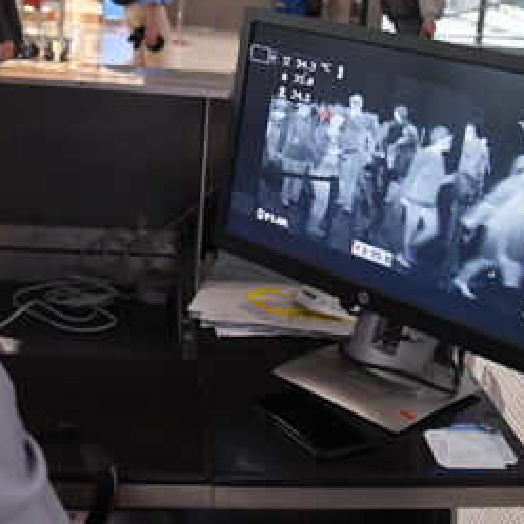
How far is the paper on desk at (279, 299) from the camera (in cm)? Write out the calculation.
Edges: (203, 281), (345, 337)
Physical size ≈ 26.7 cm
Size in pixels = √((345 − 203)² + (337 − 281)²) = 153 px
Focal length ≈ 950 px
Depth = focal length × physical size ÷ size in pixels = 950 × 26.7 ÷ 153 = 165.8 cm
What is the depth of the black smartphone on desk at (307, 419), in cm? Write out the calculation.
Edges: (268, 393), (353, 453)
Physical size ≈ 14.4 cm
Size in pixels = √((353 − 268)² + (453 − 393)²) = 104 px
Depth = focal length × physical size ÷ size in pixels = 950 × 14.4 ÷ 104 = 131.5 cm
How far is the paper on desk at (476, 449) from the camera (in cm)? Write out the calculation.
Edges: (428, 446), (511, 446)
Physical size ≈ 11.3 cm
Size in pixels = 511 − 428 = 83 px
Depth = focal length × physical size ÷ size in pixels = 950 × 11.3 ÷ 83 = 129.3 cm
